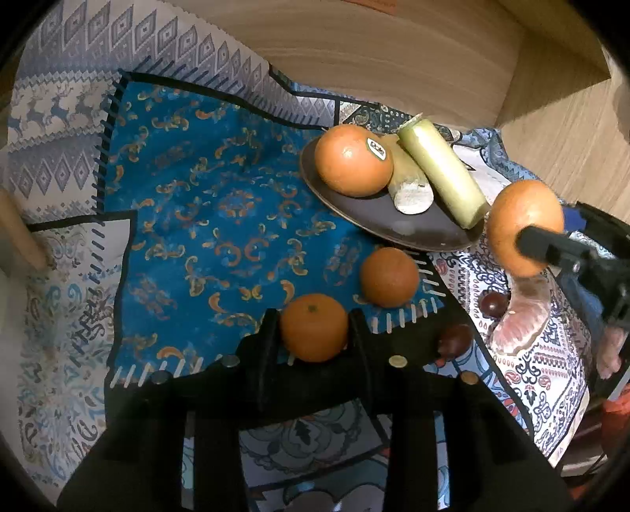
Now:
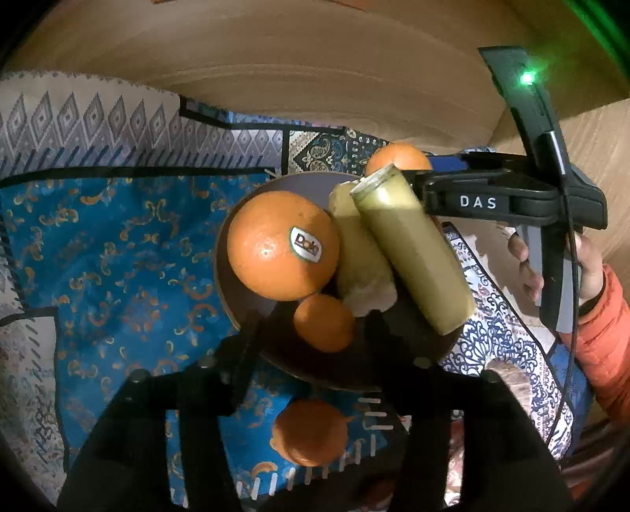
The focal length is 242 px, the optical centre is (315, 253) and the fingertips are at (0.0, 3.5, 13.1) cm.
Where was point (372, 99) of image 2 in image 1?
[399, 83]
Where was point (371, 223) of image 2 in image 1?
[410, 147]
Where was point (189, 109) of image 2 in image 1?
[273, 72]
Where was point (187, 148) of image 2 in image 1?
[270, 100]
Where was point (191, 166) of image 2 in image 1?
[272, 114]
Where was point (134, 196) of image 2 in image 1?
[237, 120]
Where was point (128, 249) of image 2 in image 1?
[217, 167]
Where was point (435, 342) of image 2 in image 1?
[463, 234]
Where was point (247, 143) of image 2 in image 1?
[308, 107]
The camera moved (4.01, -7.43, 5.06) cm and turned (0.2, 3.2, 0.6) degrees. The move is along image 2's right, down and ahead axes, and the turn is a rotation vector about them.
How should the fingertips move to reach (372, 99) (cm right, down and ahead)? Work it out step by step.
Same point in image 1: (399, 83)
Lens distortion: too large to triangulate
Estimated depth ~ 23.5 cm
Right of the camera ~ 6.7 cm
Down from the camera ~ -18.0 cm
Offset = (right, down, depth) - fingertips = (6.7, -18.0, 23.5) - (0.0, 3.5, 13.1) = (6.7, -21.5, 10.4) cm
Is that point where the fingertips would close? no
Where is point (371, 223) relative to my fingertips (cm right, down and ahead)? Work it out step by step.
Same point in image 1: (410, 147)
Lens distortion: too large to triangulate
Estimated depth ~ 13.9 cm
Right of the camera = (x - centre x) * depth / focal length = (371 - 315) * 13.9 / 242 = 3.2 cm
Down from the camera = (y - centre y) * depth / focal length = (223 - 253) * 13.9 / 242 = -1.7 cm
Offset = (right, down, depth) - fingertips = (3.2, -1.7, 13.9) - (0.0, 3.5, 13.1) = (3.2, -5.2, 0.8) cm
Is that point where the fingertips would close? no
